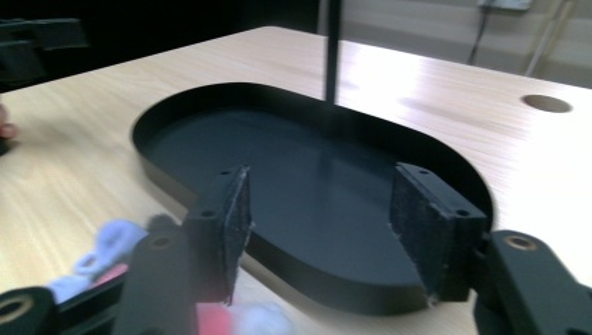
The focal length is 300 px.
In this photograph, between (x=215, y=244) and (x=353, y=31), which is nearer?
(x=215, y=244)

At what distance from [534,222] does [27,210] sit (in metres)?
0.365

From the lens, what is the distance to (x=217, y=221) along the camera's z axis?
0.242 ft

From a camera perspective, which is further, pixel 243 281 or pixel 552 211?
pixel 552 211

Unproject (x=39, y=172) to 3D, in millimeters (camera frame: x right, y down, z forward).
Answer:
(-219, 5, 258)

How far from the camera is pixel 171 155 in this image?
10.79 inches

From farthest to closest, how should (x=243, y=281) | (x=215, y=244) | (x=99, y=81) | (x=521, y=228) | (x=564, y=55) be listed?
(x=564, y=55)
(x=99, y=81)
(x=521, y=228)
(x=243, y=281)
(x=215, y=244)

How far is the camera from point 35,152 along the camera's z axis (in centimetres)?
28.3

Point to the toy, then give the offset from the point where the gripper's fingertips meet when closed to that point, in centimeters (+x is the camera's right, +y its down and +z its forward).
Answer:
[105,251], offset (-9.8, 3.3, 3.0)

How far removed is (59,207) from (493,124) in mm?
404

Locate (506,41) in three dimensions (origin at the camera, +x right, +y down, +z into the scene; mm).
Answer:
(841, -504, 1203)

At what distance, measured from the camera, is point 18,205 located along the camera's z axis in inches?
8.86

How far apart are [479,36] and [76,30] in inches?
56.16

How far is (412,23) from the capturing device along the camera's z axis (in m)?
1.405

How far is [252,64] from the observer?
19.05 inches

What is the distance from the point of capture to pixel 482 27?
122.5 cm

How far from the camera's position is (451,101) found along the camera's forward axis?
1.204ft

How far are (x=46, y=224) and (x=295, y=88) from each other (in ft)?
0.974
